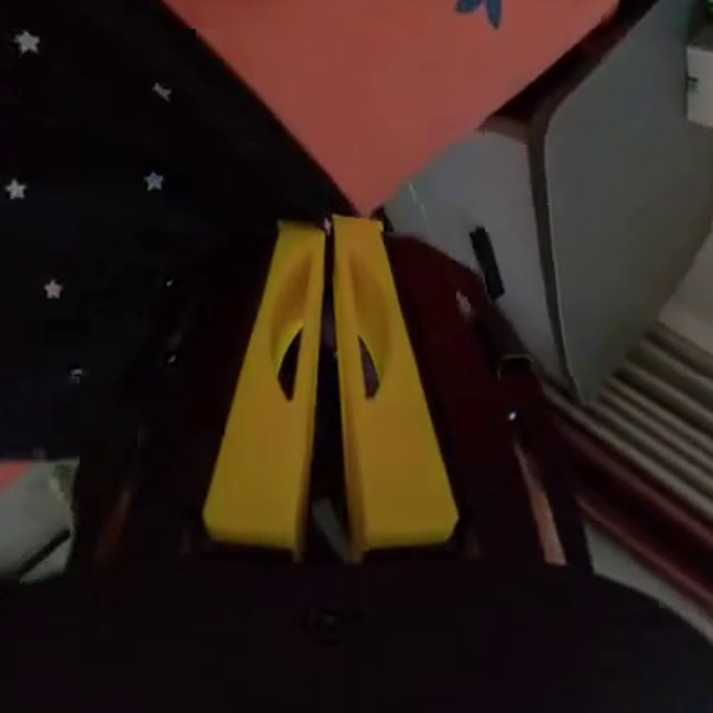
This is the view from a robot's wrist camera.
I'd like the distance from the camera to the point at (55,33).
[A] 0.278m
[B] 0.602m
[C] 0.129m
[C] 0.129m

Checking: how far is the point at (455,189) from my camera right now?
[A] 0.583m
[B] 0.394m
[A] 0.583m

Work out how much farther the point at (500,239) lies from the camera than the point at (335,149) does.
[A] 0.703m
[B] 0.354m
[C] 0.499m
[D] 0.991m
[B] 0.354m

